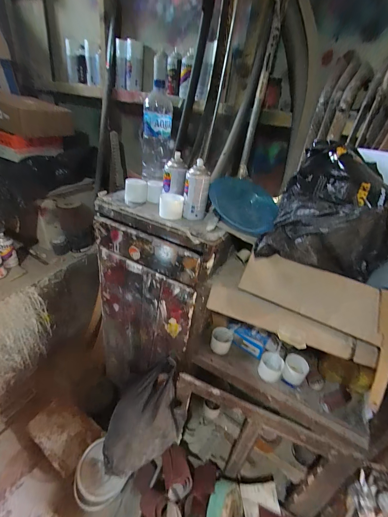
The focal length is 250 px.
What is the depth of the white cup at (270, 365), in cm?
75.1
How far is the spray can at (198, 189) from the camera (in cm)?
68.2
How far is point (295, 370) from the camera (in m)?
0.702
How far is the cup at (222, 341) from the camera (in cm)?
79.1
